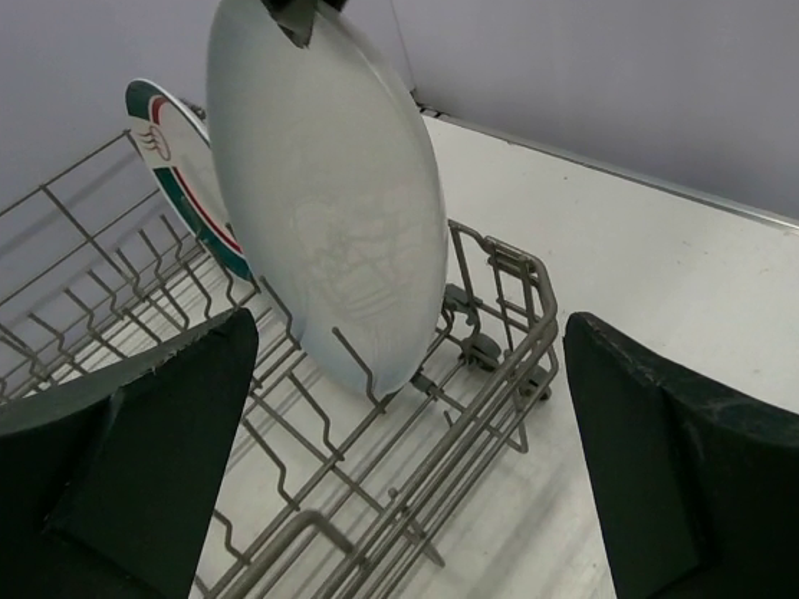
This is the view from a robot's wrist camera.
### Seen from the wrist camera, is moving the white plate @ (x=168, y=135) toward the rack @ (x=344, y=484) a move to the right or to the left?
right

### For the white plate @ (x=168, y=135) to reach the rack @ (x=344, y=484), which vertical direction in the image does it need to move?
down

